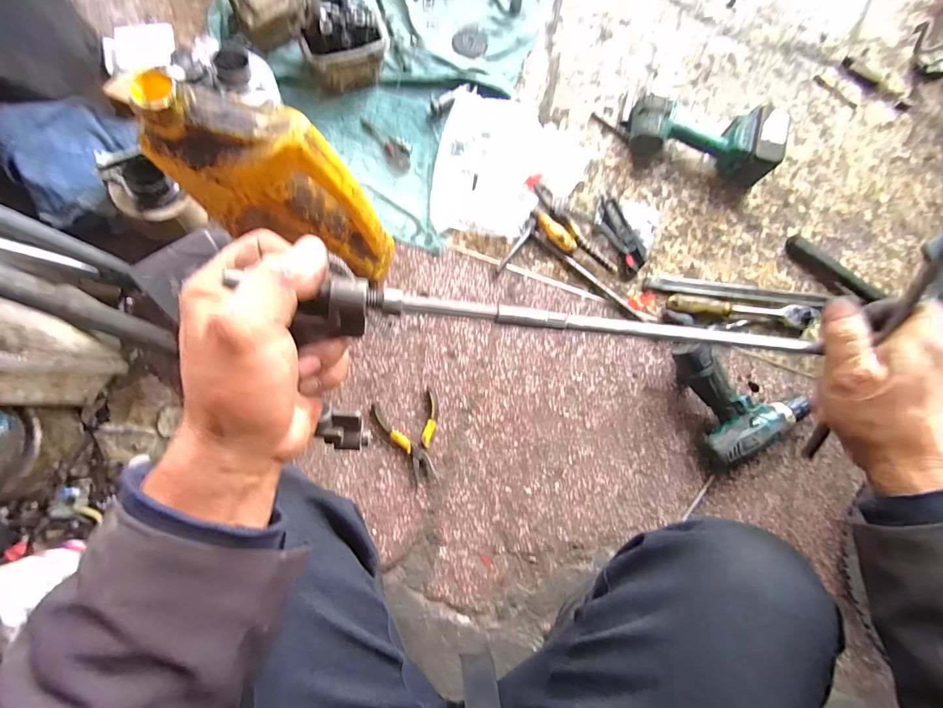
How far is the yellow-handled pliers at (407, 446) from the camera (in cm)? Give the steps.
Edges: (428, 387), (428, 480)
Real size parallel to the image plane ≈ 14.1 cm
Apparent size = 480 - 387 = 93 px
Focal length ≈ 410 px
Depth = focal length × real size / apparent size = 410 × 14.1 / 93 = 62.2 cm
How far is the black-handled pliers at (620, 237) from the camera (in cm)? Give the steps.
Edges: (599, 196), (637, 273)
Real size parallel to the image plane ≈ 14.6 cm
Apparent size = √((637 - 599)² + (273 - 196)²) = 86 px
Depth = focal length × real size / apparent size = 410 × 14.6 / 86 = 69.6 cm
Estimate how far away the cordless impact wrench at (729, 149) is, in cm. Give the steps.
Edges: (594, 117), (788, 135)
Real size parallel to the image plane ≈ 33.5 cm
Apparent size = √((788 - 594)² + (135 - 117)²) = 195 px
Depth = focal length × real size / apparent size = 410 × 33.5 / 195 = 70.4 cm
